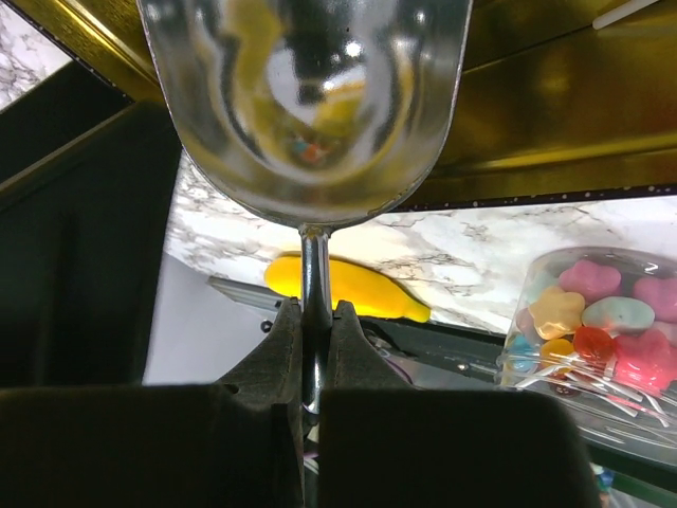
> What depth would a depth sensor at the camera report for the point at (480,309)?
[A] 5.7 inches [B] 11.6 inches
B
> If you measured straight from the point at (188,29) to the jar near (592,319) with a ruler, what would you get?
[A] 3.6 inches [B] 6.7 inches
B
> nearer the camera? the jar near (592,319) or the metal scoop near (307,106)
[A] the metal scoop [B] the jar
A
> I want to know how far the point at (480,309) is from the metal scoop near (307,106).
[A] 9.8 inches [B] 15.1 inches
A
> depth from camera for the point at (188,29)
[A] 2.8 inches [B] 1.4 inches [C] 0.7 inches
A
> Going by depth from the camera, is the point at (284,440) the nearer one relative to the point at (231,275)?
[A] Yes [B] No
A
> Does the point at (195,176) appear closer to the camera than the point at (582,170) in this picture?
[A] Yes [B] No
B
